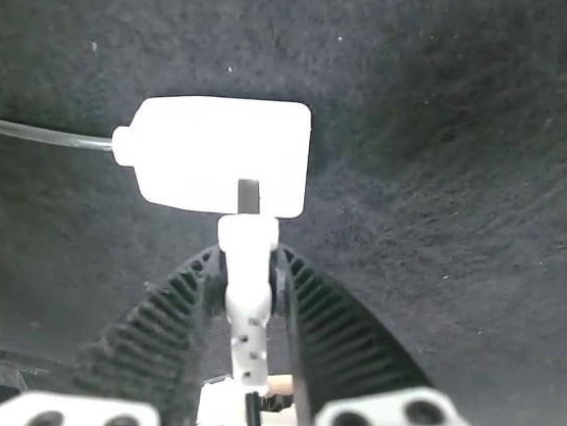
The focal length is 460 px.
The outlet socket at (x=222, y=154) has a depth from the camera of 5.0 inches.
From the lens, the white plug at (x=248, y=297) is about 5.0 inches away.
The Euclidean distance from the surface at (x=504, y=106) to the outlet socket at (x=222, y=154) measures 3.1 inches.
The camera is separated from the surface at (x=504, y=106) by 5.0 inches.
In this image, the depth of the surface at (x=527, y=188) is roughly 5.9 inches.
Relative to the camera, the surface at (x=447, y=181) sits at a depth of 5.9 inches.
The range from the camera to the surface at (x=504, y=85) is 4.9 inches.
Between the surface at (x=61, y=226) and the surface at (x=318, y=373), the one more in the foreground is the surface at (x=318, y=373).
